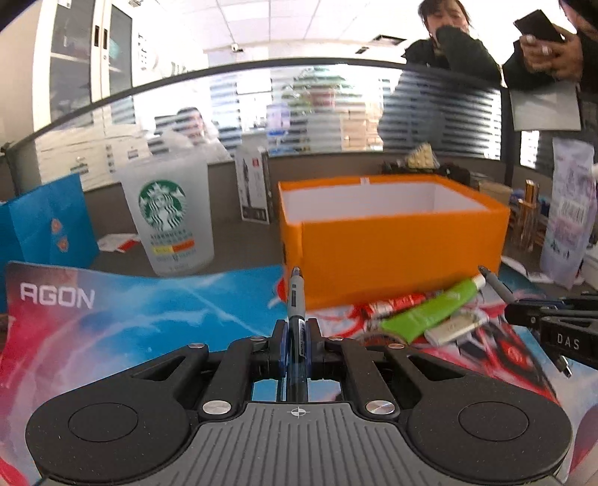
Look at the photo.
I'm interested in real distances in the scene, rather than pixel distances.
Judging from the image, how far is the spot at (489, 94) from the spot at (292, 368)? 817 millimeters.
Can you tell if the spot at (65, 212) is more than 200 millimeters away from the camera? Yes.
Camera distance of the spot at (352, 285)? 295 millimeters.
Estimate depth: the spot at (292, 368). 102 millimeters.
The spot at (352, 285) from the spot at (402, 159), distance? 434 millimeters.
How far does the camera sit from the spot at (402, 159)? 592 millimeters.
